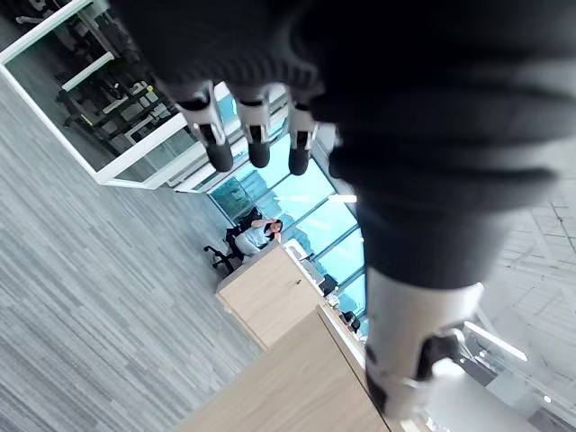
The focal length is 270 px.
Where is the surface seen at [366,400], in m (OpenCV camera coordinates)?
(0.108, 0.271, 0.415)

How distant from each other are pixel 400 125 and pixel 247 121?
0.361 feet

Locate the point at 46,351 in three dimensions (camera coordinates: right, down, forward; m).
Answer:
(-0.843, 0.434, 0.911)

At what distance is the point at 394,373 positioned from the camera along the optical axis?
9.0 centimetres

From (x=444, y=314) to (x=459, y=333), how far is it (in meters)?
0.013

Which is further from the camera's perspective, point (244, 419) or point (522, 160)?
point (244, 419)

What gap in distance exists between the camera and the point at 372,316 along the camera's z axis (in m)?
0.088

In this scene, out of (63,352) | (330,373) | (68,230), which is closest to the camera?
(330,373)

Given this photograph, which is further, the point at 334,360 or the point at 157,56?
the point at 334,360

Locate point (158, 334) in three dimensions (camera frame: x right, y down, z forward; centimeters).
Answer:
(-75.0, 60.8, 149.2)

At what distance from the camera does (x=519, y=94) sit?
44mm

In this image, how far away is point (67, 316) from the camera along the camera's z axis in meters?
1.080

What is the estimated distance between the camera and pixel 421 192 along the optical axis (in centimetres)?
5.5

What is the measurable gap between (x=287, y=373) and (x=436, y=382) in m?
0.566

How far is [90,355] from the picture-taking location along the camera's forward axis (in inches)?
41.23

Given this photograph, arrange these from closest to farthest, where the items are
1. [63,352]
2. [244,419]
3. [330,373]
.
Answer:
1. [330,373]
2. [244,419]
3. [63,352]

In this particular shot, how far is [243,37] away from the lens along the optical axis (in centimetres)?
5.5

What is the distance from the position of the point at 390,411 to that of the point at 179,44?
0.126 m

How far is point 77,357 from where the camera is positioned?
0.996 metres

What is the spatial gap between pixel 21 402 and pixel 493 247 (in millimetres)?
1173

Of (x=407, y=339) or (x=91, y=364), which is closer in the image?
(x=407, y=339)

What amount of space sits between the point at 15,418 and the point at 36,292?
1.581 ft

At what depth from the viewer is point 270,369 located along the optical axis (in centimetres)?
62.9
